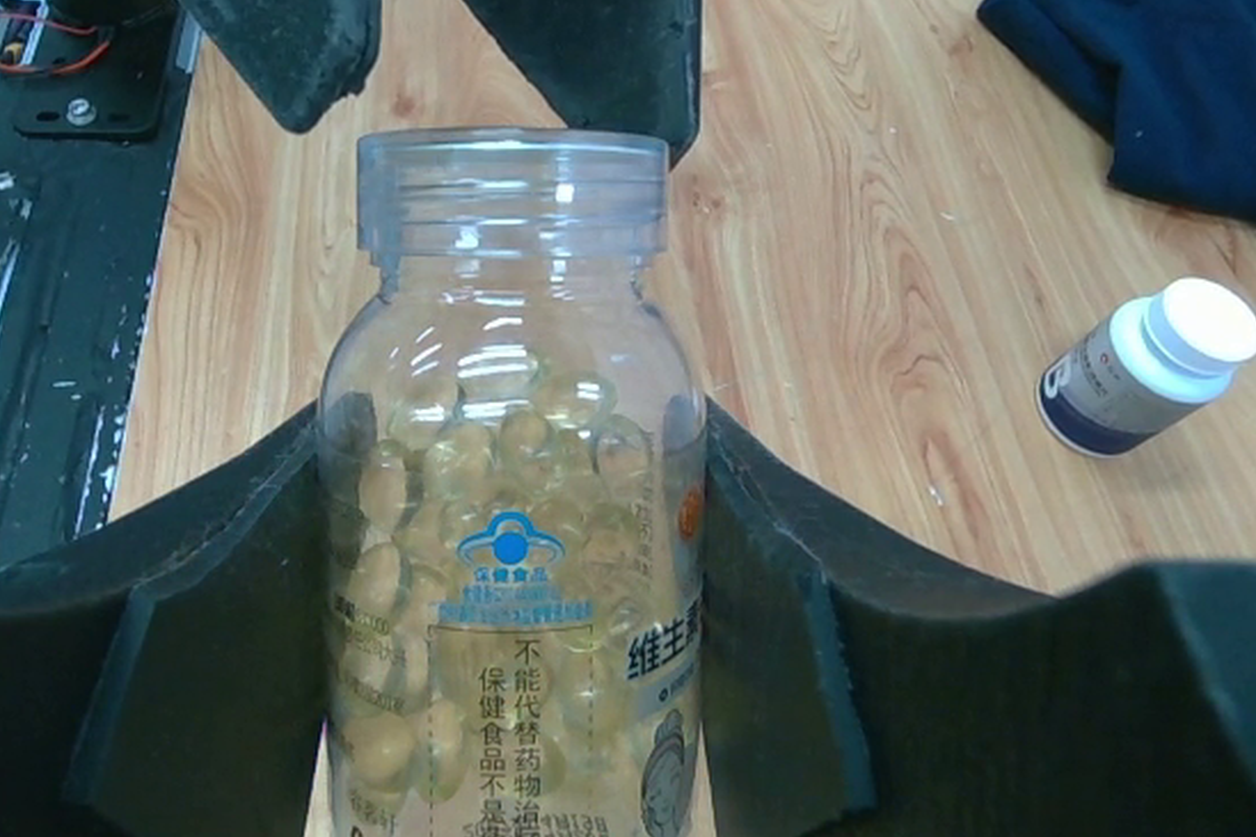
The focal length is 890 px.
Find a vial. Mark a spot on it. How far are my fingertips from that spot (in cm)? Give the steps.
Where the fingertips would meet: at (519, 413), depth ≈ 14.9 cm
Vial: at (1167, 353), depth ≈ 35.4 cm
Ahead = object depth - fingertip depth = 35.4 - 14.9 = 20.5 cm
Right of the fingertips ≈ 25.2 cm
Down from the fingertips ≈ 0.3 cm
Distance = √(ahead² + right² + down²) = √(20.5² + 25.2² + 0.3²) = 32.5 cm
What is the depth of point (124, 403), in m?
0.381
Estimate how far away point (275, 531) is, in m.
0.098
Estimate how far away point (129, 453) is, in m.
0.369
